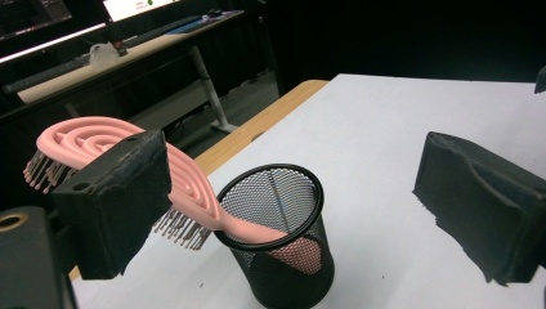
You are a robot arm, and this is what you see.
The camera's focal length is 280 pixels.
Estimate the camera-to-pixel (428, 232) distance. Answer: 26.9 cm.
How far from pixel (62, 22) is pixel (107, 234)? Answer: 159.8 cm.
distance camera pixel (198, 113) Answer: 225.8 cm.
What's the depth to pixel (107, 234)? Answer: 6.5 cm.
